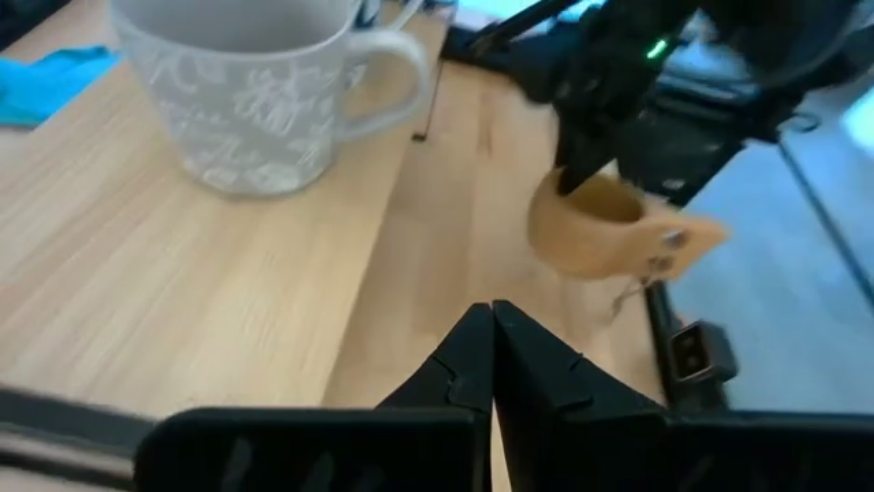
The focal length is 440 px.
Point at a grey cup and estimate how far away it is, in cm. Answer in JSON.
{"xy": [241, 60], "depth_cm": 17.0}
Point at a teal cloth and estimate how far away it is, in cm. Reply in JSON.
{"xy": [41, 84], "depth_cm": 40.3}
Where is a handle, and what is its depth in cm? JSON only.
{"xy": [380, 40], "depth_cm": 20.7}
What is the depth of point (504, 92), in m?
0.631
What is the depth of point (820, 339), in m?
1.594
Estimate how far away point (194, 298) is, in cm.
20.2
